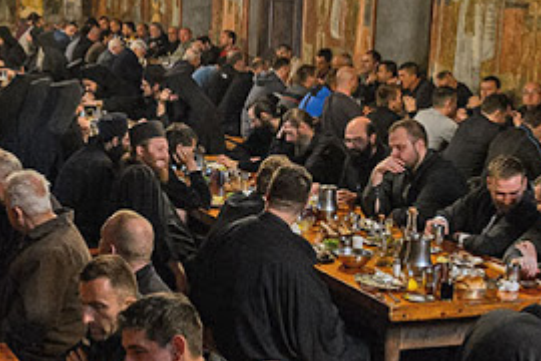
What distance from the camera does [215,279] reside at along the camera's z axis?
599 centimetres

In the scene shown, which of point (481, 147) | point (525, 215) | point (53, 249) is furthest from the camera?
point (481, 147)

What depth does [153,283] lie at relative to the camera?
554 cm

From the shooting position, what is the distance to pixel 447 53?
14.7 metres

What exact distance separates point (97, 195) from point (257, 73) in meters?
7.08

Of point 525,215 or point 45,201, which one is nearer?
point 45,201

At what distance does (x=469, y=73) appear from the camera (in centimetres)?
1433

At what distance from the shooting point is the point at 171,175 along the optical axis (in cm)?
863

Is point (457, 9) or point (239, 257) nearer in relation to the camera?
point (239, 257)

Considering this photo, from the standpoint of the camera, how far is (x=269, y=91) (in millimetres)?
14142

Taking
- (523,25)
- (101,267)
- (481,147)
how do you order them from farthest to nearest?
(523,25) > (481,147) > (101,267)

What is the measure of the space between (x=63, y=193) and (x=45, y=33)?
13039 millimetres

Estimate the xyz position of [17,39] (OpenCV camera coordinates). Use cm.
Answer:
(-532, -298, 2213)

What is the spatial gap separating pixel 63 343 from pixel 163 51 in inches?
630

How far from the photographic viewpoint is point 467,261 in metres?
7.15

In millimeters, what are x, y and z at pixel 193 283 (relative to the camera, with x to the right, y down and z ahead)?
(-469, 626, 6486)

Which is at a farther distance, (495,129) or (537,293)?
(495,129)

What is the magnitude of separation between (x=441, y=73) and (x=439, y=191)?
5766 mm

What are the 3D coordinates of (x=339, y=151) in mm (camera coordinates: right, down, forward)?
(643, -274, 10242)

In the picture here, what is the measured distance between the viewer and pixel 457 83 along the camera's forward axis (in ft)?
46.4

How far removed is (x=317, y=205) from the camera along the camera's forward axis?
840 centimetres

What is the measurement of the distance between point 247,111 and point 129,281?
8.71 meters

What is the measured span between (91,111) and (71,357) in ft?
31.1
